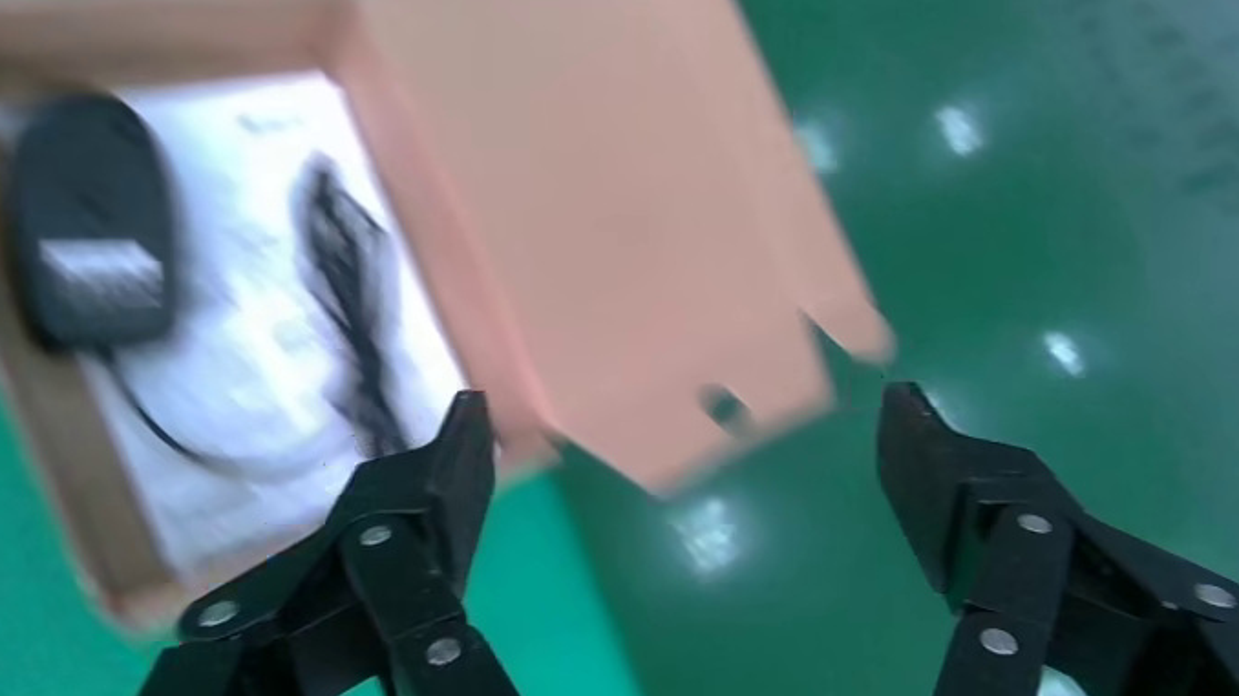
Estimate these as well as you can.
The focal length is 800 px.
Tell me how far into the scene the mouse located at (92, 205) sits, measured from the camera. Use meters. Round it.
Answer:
The depth is 0.31 meters.
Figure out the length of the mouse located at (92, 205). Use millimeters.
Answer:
It's 105 millimeters long.
